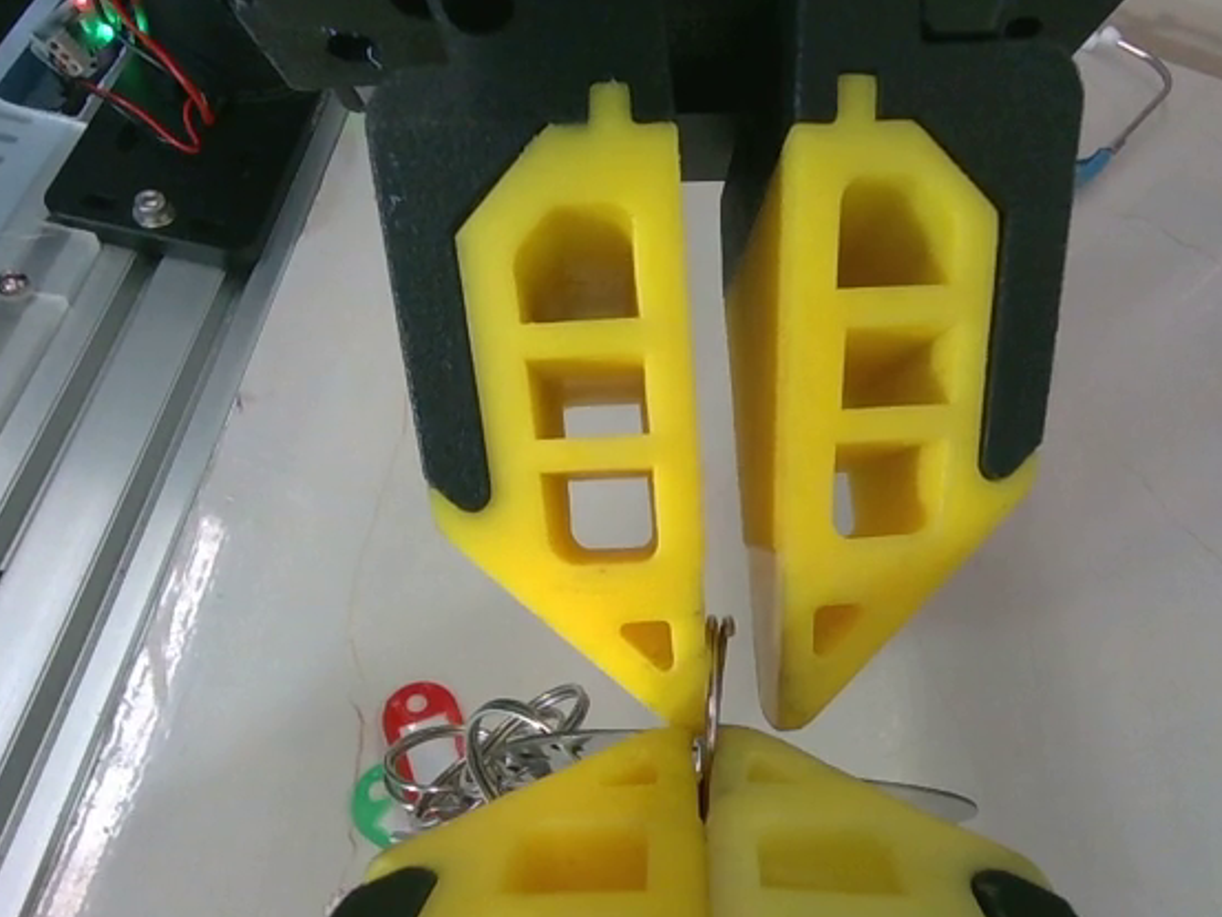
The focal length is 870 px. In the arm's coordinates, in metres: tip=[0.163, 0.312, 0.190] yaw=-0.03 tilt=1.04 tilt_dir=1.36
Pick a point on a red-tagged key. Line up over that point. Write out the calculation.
Red-tagged key: pixel (418, 705)
Spot straight below the gripper: (511, 900)
Gap right in the image ≈ -0.033 m
Gap up in the image ≈ 0.051 m
Image right, in the arm's axes = (cos(yaw), sin(yaw)) = (cos(-0.03), sin(-0.03)) = (1.000, -0.030)
Image up, in the arm's axes = (-sin(yaw), cos(yaw)) = (0.030, 1.000)
Move = gap right * image right + gap up * image up = -0.033 * (1.000, -0.030) + 0.051 * (0.030, 1.000) = (-0.031, 0.052) m
Goal = tip + move = (0.163, 0.312) + (-0.031, 0.052) = (0.132, 0.364) m
Distance to move = sqrt((-0.031)^2 + 0.052^2) = 0.061 m
Already lined up (within 0.02 m)? 0.061 >= 0.02, so no
